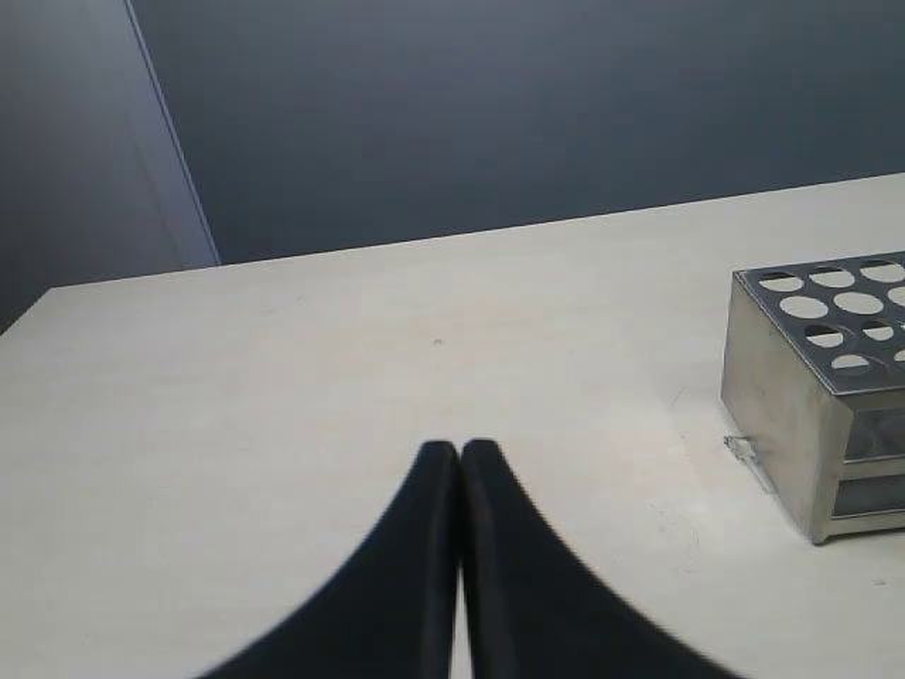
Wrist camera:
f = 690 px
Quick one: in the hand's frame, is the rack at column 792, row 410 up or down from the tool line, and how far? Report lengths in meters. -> 0.093 meters down.
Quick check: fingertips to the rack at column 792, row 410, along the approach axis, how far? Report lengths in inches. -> 7.8 inches.
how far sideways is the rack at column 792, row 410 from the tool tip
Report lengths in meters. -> 0.163 meters right.
